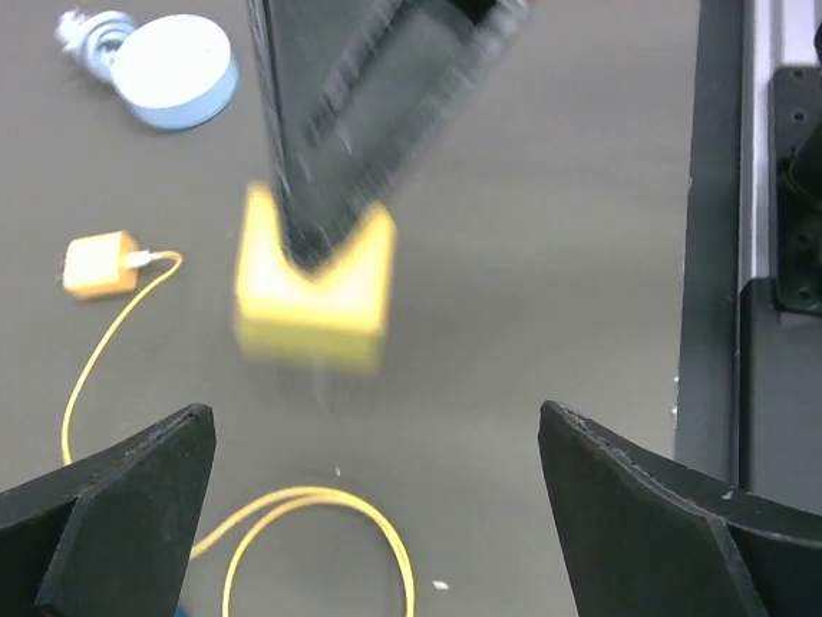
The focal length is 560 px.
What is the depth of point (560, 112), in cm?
43.3
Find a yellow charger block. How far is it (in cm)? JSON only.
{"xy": [96, 271], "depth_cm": 40.9}
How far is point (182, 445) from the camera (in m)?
0.127
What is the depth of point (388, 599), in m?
0.321
